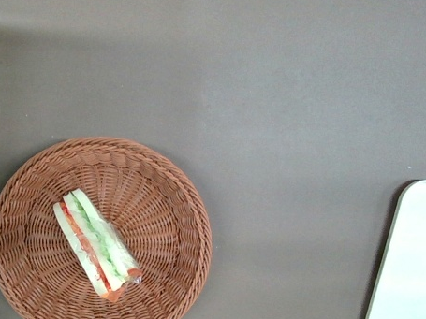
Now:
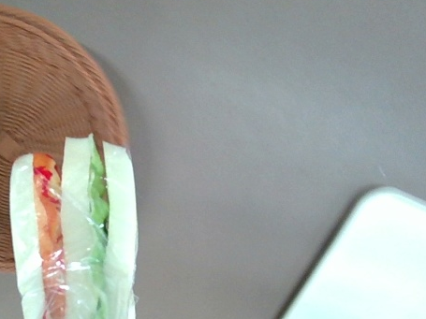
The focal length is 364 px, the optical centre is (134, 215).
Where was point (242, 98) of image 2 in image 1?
[281, 146]
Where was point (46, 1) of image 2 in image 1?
[105, 120]
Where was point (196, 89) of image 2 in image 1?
[241, 150]
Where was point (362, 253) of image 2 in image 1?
[417, 236]
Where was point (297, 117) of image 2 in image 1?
[328, 146]
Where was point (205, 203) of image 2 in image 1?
[274, 236]
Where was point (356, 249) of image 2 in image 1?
[411, 235]
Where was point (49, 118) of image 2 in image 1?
[130, 208]
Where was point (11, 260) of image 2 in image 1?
out of view
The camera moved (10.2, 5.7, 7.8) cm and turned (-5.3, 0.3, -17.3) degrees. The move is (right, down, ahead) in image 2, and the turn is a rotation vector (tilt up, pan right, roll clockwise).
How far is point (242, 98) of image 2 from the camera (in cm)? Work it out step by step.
In image 1: (281, 146)
Lens distortion: small
Without the rotation = (281, 146) rotated by (5.3, -0.3, 17.3) degrees = (300, 159)
Parallax in y = 159 - 98 = 61 px
Pixels from centre = 159 - 215 = -56 px
Depth = (focal length * move down - pixels from centre * move ahead) / parallax = (364 * 5.7 - (-56) * 7.8) / 61 = (2074.8 - (-436.8)) / 61 = 2511.6 / 61 = 41.2 cm
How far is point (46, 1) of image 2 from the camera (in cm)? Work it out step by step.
In image 1: (105, 120)
Lens distortion: small
Without the rotation = (105, 120) rotated by (5.3, -0.3, 17.3) degrees = (138, 79)
Parallax in x = 138 - 46 = 92 px
Pixels from centre = 138 - 134 = 4 px
Depth = (focal length * move right - pixels from centre * move ahead) / parallax = (364 * 10.2 - 4 * 7.8) / 92 = (3712.8 - 31.2) / 92 = 3681.6 / 92 = 40.0 cm
